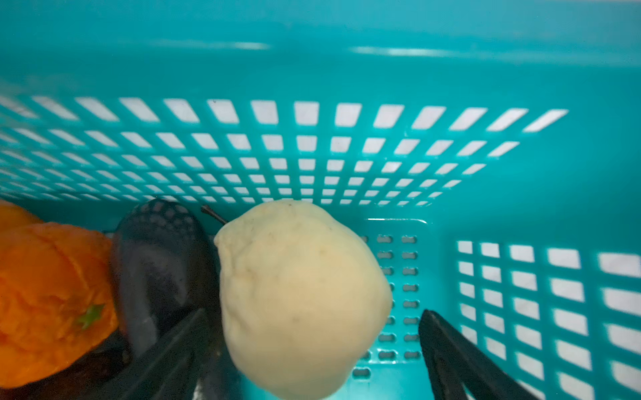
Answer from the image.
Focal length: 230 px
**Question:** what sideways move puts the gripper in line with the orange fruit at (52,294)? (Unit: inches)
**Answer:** Left: 4.0 inches.

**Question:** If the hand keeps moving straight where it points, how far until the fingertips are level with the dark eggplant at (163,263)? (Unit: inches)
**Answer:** 0.6 inches.

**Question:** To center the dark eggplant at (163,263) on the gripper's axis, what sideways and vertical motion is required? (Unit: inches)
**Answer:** Left: 2.6 inches, then up: 0.7 inches.

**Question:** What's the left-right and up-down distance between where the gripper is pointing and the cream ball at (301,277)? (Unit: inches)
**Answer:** Left: 0.2 inches, then up: 1.0 inches.

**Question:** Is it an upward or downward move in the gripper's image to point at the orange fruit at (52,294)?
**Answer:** Up.

